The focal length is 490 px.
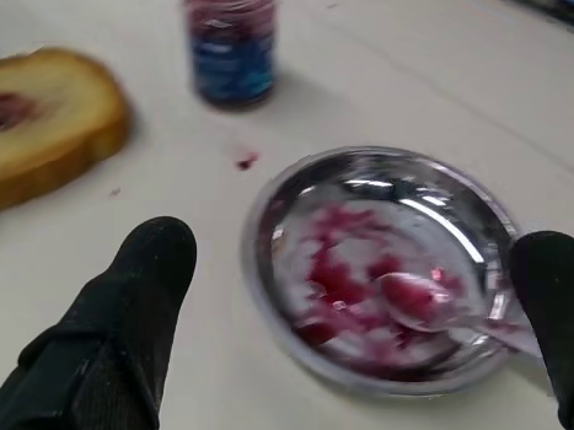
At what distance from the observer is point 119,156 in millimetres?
294

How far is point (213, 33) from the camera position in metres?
0.281

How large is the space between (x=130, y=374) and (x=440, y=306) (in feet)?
0.617

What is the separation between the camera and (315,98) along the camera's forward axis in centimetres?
33.7

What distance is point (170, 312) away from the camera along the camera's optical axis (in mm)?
90

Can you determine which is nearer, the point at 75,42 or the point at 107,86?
the point at 107,86

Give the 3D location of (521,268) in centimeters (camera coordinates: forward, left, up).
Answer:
(9.7, -4.8, -1.1)

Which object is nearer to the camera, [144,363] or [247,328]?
[144,363]

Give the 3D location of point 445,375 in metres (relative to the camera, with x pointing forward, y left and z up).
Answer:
(0.197, -0.066, -0.067)

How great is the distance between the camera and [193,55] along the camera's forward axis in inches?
11.74

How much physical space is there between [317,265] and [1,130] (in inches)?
7.51

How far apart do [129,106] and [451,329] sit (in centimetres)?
24.2

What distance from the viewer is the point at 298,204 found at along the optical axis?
0.866 ft

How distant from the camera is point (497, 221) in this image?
24.4 centimetres

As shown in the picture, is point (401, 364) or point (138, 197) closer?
point (401, 364)

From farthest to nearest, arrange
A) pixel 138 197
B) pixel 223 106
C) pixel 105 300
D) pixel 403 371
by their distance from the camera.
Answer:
pixel 223 106
pixel 138 197
pixel 403 371
pixel 105 300

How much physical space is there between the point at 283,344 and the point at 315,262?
55 millimetres

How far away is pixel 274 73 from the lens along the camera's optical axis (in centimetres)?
35.4

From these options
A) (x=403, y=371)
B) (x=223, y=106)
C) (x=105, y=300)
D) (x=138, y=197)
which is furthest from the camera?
(x=223, y=106)

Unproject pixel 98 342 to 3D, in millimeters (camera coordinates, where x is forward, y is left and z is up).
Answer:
(66, 25, -17)

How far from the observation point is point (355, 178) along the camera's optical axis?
0.912ft

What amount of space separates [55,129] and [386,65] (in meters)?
0.236

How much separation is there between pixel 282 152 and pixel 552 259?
0.227 metres
